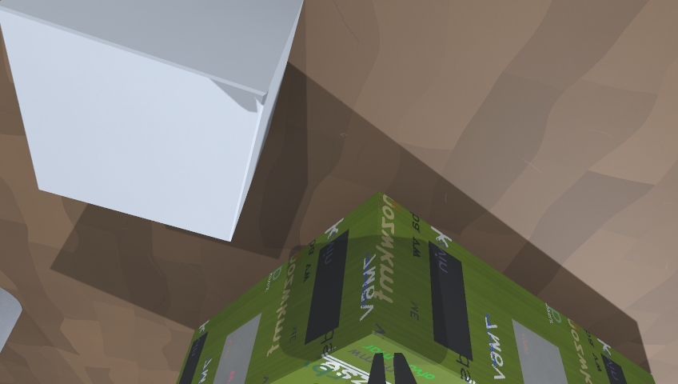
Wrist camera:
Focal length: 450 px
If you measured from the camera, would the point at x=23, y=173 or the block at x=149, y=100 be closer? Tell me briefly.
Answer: The block at x=149, y=100 is nearer the lens.
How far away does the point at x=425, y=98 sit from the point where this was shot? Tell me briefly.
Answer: I'd estimate 16.3 centimeters.
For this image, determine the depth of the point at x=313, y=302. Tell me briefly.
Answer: 19.2 centimeters or so.
